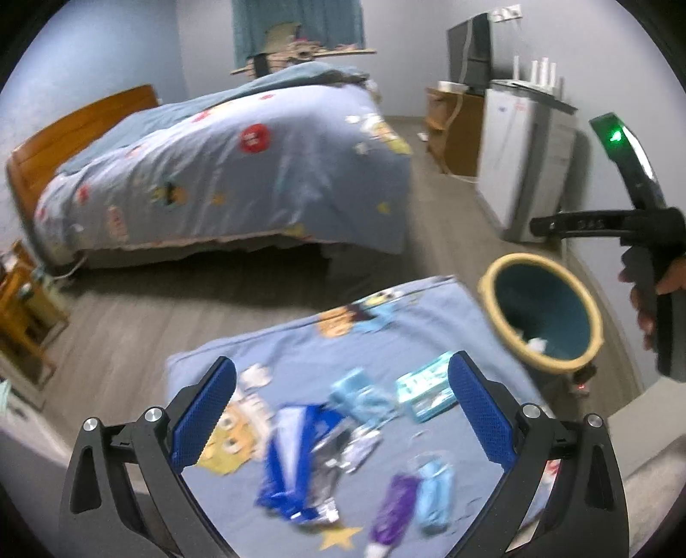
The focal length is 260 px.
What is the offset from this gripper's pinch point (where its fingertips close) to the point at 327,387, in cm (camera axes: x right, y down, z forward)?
(-2.1, 10.5, 20.5)

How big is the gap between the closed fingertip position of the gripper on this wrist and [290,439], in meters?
0.186

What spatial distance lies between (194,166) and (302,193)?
315mm

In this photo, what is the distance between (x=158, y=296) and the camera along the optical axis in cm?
80.6

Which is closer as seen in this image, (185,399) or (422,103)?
(185,399)

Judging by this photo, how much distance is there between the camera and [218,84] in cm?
225.2

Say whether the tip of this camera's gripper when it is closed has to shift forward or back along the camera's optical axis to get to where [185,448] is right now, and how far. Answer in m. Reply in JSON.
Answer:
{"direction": "back", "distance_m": 0.072}

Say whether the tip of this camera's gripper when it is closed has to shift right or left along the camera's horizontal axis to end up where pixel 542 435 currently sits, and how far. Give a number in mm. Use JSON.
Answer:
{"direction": "right", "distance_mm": 57}

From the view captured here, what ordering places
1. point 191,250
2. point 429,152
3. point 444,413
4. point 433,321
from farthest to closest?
point 429,152 → point 191,250 → point 433,321 → point 444,413

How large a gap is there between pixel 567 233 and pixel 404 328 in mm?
274

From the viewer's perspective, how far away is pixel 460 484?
21.9 cm

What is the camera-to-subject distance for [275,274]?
841 millimetres

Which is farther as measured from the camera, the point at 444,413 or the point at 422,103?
the point at 422,103

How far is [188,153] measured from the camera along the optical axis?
54.4 centimetres

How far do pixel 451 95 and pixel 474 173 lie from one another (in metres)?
0.483

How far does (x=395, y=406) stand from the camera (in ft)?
1.007

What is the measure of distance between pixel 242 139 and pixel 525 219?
38.52 inches

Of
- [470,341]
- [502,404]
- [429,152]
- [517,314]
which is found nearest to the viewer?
[502,404]

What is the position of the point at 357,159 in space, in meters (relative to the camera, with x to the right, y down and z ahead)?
(0.030, -0.260, 0.509)

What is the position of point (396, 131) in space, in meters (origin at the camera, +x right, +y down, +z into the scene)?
(0.499, -1.425, 2.148)

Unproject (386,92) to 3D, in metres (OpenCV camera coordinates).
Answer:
(0.483, -2.123, 2.354)

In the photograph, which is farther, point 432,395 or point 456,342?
point 456,342

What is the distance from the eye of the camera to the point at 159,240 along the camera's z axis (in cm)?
69.1

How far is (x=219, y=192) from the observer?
58.6 cm

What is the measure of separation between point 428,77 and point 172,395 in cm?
326.2

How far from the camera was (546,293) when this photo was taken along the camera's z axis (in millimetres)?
444

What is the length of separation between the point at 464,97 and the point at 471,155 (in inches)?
13.50
